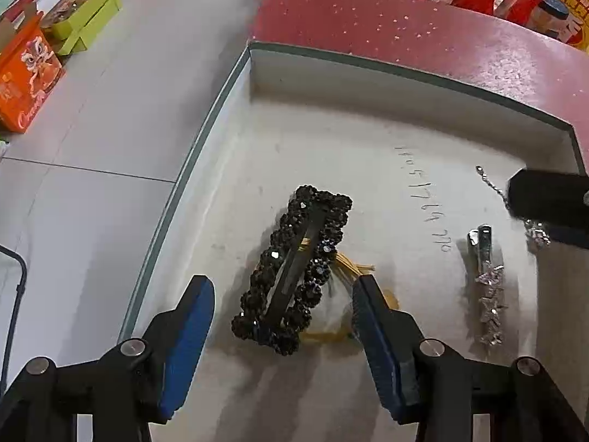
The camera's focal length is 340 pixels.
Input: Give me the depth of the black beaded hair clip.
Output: 15.2 centimeters
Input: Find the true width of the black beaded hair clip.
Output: 2.9 centimeters
